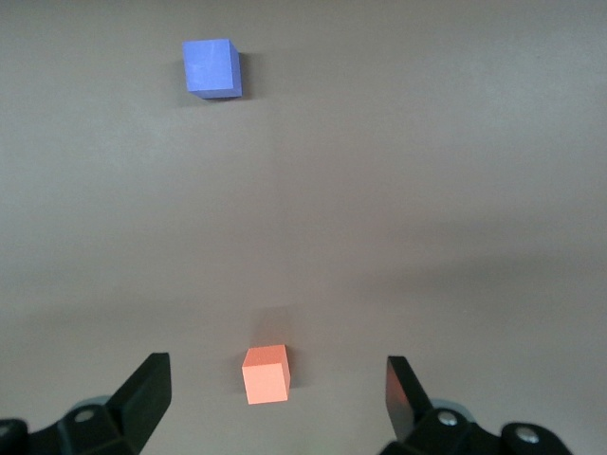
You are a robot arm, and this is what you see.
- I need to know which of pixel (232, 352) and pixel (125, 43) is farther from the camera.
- Pixel (232, 352)
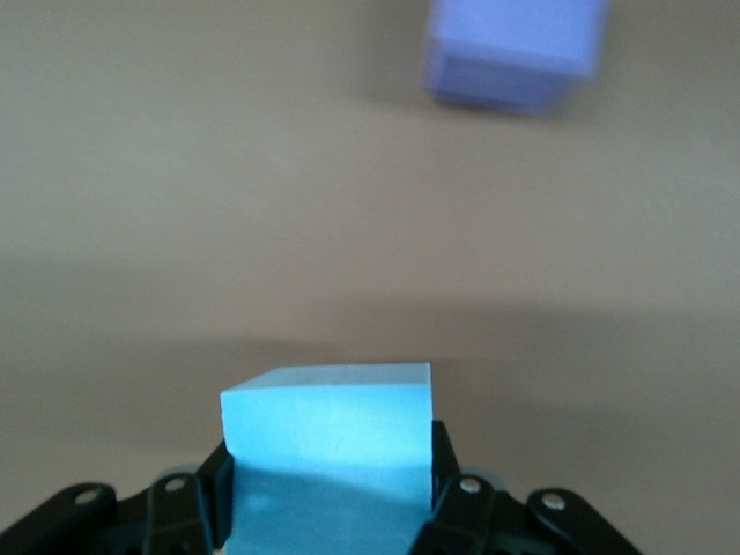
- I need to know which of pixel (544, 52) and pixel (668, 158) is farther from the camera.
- Pixel (668, 158)
